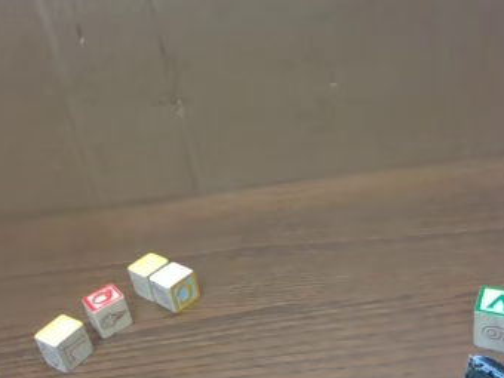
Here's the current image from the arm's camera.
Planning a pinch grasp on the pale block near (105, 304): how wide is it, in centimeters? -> Just about 3.3cm.
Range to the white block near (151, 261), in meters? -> Roughly 0.459m from the viewpoint.
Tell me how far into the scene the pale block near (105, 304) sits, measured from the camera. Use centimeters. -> Somewhere near 41.2cm.
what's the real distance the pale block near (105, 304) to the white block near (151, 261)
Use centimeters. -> Close to 6.5cm.
